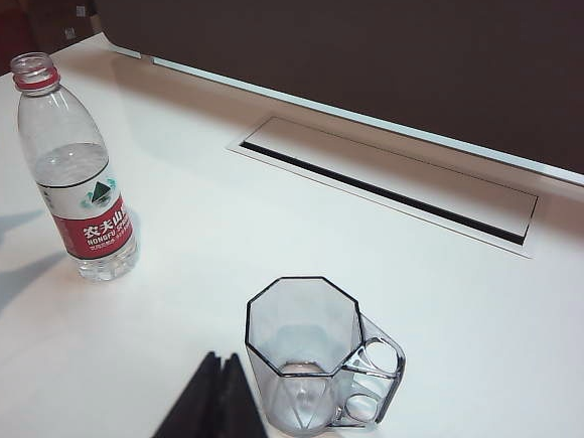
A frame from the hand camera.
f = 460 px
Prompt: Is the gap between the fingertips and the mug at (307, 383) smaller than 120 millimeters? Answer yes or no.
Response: No

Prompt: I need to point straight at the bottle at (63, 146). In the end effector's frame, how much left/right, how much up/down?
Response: Left by 161 millimeters, down by 79 millimeters

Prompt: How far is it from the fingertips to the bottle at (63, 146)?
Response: Approximately 325 millimeters

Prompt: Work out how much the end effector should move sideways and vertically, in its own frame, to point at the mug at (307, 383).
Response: Right by 31 millimeters, down by 166 millimeters

